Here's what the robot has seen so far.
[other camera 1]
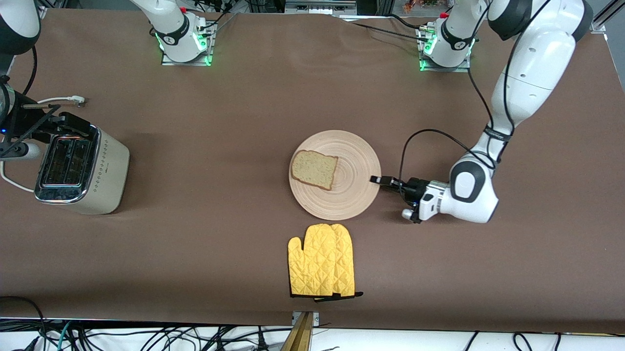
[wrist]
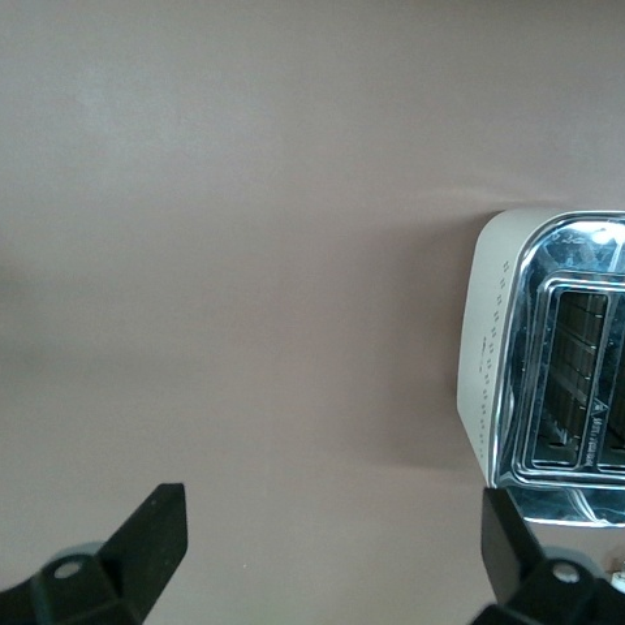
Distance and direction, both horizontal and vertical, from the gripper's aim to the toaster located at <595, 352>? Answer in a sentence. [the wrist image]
Depth aside, aligning with the toaster located at <595, 352> needs a move of 0.18m right and 0.01m up.
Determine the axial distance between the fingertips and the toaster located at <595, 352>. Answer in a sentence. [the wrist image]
The remaining forward travel before the fingers are even with the toaster located at <595, 352> is 0.21m.
